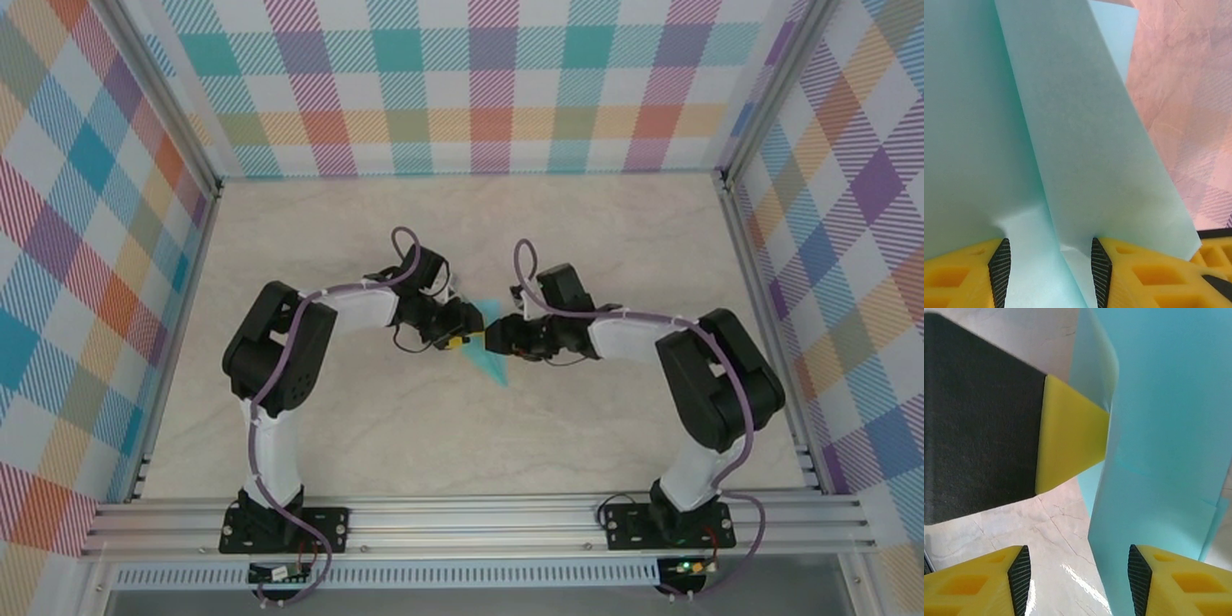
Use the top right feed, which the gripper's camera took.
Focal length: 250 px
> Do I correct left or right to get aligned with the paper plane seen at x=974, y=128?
For the paper plane seen at x=974, y=128, it's left.
